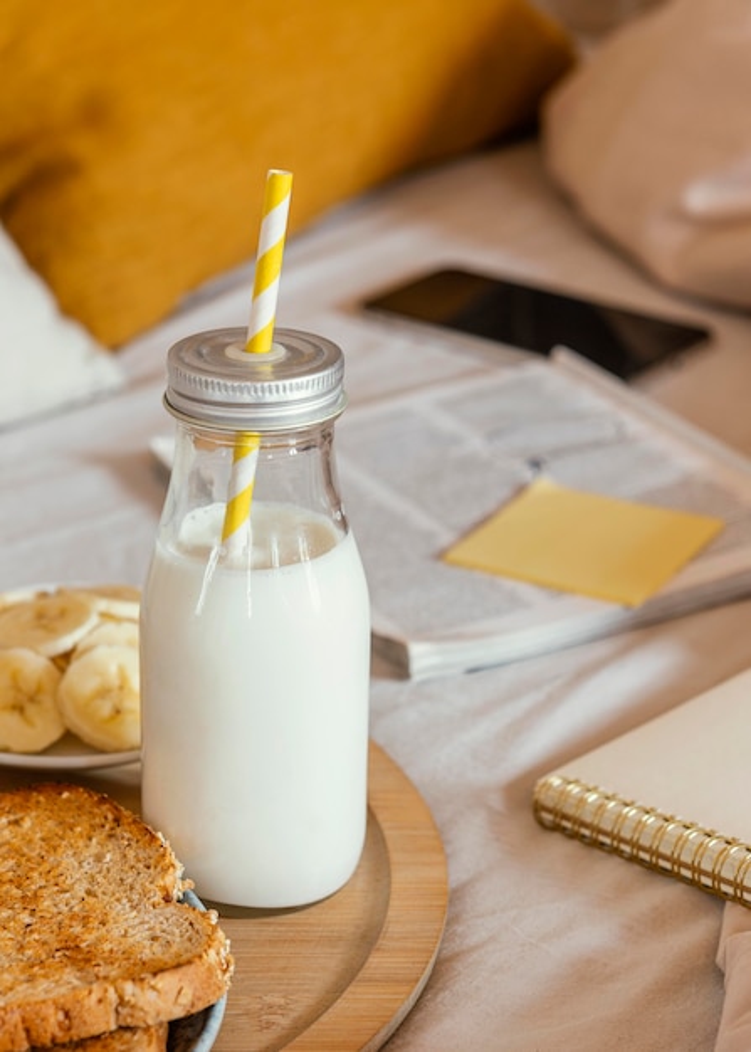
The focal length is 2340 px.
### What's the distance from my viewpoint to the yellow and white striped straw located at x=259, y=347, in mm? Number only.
567

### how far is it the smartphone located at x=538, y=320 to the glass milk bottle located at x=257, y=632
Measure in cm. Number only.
51.6

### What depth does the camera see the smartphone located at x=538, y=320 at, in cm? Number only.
106.8

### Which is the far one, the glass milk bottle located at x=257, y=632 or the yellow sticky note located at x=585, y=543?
yellow sticky note

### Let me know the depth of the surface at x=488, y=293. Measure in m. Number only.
1.102

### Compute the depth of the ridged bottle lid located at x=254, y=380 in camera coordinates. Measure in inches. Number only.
21.7

